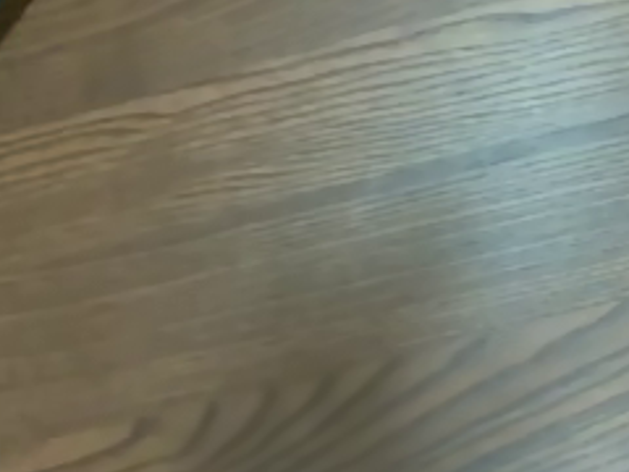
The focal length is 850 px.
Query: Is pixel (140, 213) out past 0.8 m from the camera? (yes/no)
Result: No
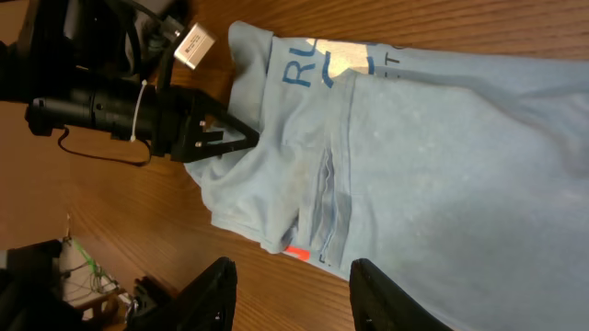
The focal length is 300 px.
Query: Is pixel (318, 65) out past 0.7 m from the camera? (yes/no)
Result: No
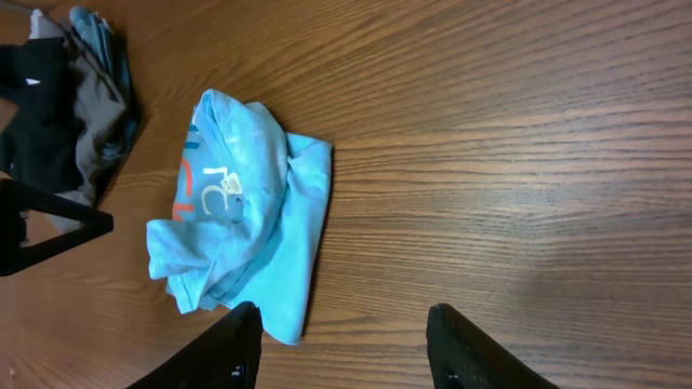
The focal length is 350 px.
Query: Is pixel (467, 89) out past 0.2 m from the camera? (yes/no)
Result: Yes
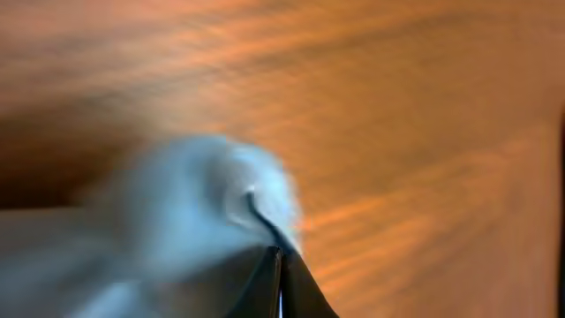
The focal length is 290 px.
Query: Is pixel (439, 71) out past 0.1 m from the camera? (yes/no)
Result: Yes
